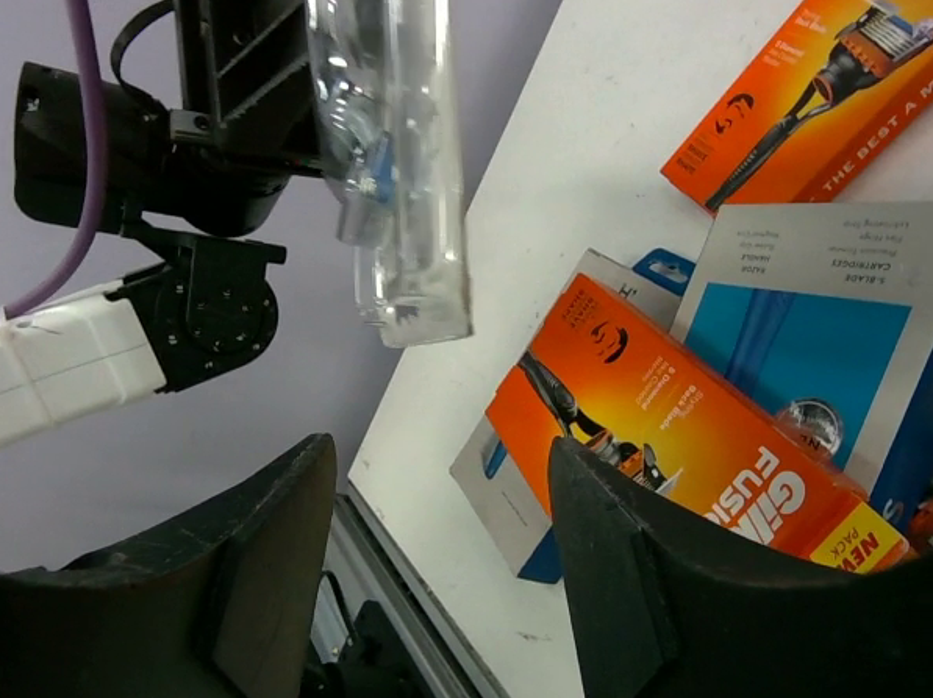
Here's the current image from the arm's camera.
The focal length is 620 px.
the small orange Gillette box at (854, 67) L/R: right
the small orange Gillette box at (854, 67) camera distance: 30.7 centimetres
